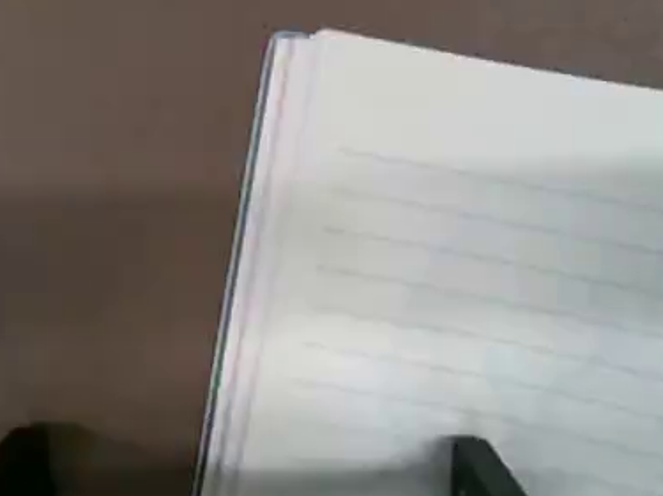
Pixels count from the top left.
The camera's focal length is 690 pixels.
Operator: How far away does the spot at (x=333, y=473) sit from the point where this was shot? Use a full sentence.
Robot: The depth of the spot at (x=333, y=473) is 142 millimetres.
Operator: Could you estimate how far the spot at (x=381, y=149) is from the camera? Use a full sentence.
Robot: The range from the camera to the spot at (x=381, y=149) is 135 millimetres.
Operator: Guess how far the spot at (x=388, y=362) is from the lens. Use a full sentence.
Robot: The distance from the camera to the spot at (x=388, y=362) comes out to 140 millimetres.
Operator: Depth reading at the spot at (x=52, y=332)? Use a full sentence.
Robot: Relative to the camera, the spot at (x=52, y=332) sits at a depth of 142 millimetres.
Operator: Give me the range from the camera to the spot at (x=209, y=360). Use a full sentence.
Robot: The z-distance from the camera to the spot at (x=209, y=360) is 143 millimetres.
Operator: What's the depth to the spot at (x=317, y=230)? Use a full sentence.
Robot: In this image, the depth of the spot at (x=317, y=230) is roughly 137 millimetres.
